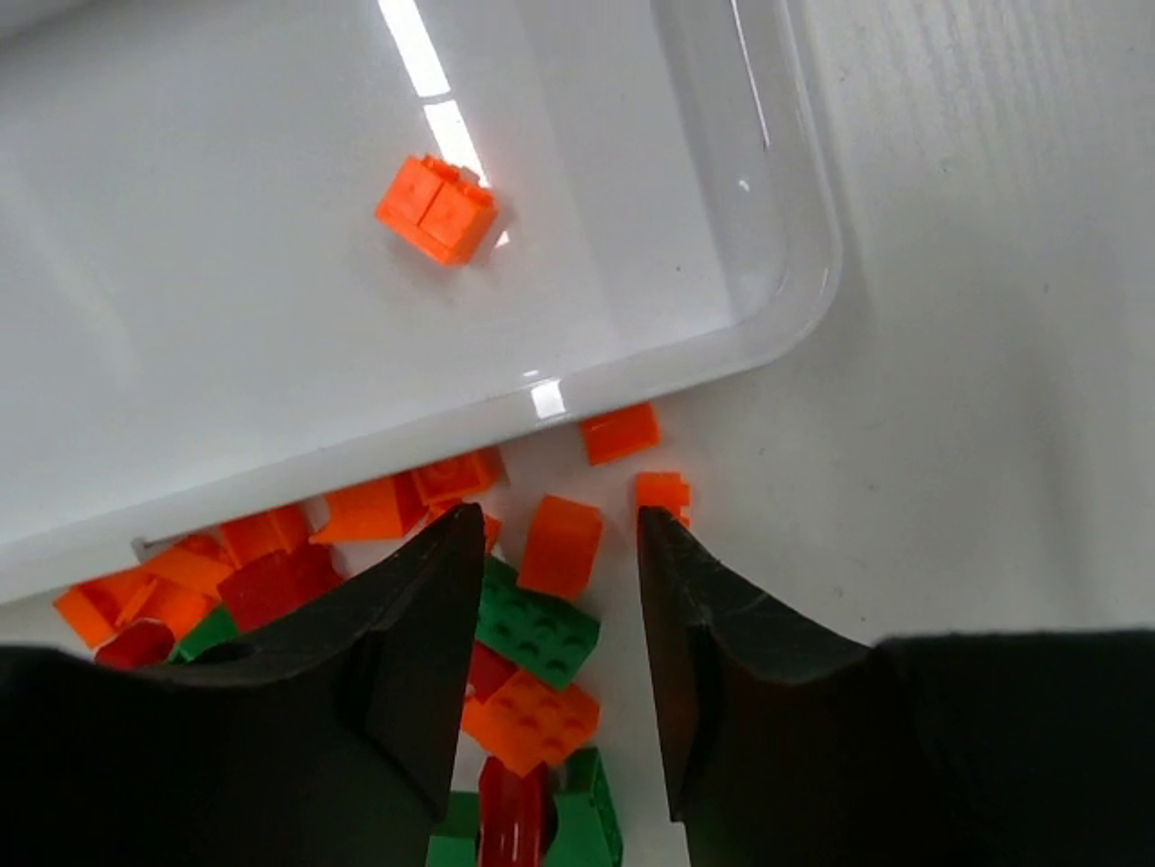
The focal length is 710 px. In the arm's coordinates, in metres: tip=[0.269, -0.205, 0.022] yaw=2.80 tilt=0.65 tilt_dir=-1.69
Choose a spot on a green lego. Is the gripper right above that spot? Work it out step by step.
Green lego: pixel (455, 839)
Where the gripper would land: (557, 516)
Gap right in the image ≈ -0.026 m
Gap up in the image ≈ -0.086 m
Image right, in the arm's axes = (cos(yaw), sin(yaw)) = (cos(2.80), sin(2.80)) = (-0.942, 0.335)
Image up, in the arm's axes = (-sin(yaw), cos(yaw)) = (-0.335, -0.942)
Move = gap right · image right + gap up · image up = -0.026 · (-0.942, 0.335) + (-0.086) · (-0.335, -0.942) = (0.053, 0.072) m
Goal = tip + move = (0.269, -0.205) + (0.053, 0.072) = (0.322, -0.133) m
Distance to move = √(0.053² + 0.072²) = 0.089 m
Lined up (within 0.02 m)? 0.089 ≥ 0.02, so no
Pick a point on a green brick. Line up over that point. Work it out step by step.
Green brick: pixel (206, 631)
Where the gripper would land: (557, 516)
Gap right in the image ≈ -0.084 m
Gap up in the image ≈ -0.031 m
Image right, in the arm's axes = (cos(yaw), sin(yaw)) = (cos(2.80), sin(2.80)) = (-0.942, 0.335)
Image up, in the arm's axes = (-sin(yaw), cos(yaw)) = (-0.335, -0.942)
Move = gap right · image right + gap up · image up = -0.084 · (-0.942, 0.335) + (-0.031) · (-0.335, -0.942) = (0.090, 0.001) m
Goal = tip + move = (0.269, -0.205) + (0.090, 0.001) = (0.359, -0.204) m
Distance to move = √(0.090² + 0.001²) = 0.090 m
Lined up before the move (within 0.02 m)? 0.090 ≥ 0.02, so no
